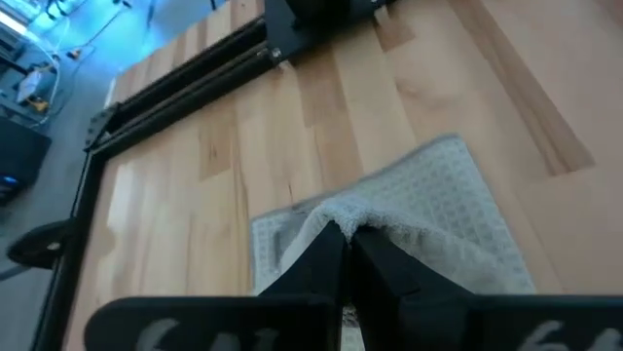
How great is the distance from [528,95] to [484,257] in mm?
116

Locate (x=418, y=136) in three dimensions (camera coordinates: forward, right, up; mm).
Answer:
(236, 78, 32)

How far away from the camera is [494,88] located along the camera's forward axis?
8.77 inches

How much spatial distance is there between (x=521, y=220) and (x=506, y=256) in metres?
0.024

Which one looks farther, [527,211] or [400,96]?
[400,96]

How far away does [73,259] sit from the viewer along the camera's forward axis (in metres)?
0.369

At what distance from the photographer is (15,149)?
8.141ft

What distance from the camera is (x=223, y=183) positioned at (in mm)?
314

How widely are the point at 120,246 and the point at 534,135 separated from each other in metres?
0.405

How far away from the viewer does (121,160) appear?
1.404ft

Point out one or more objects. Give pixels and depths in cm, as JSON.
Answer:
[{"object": "grey towel", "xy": [340, 216], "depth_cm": 9.8}]

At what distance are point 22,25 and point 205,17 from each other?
16.476 feet

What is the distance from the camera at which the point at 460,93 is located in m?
0.233

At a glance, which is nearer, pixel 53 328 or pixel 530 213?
pixel 530 213

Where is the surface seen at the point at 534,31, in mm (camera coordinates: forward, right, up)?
(225, 159, 106)

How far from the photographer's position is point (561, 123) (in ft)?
0.636

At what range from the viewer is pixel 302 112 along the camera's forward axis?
11.89 inches

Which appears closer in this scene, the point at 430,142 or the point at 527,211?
the point at 527,211
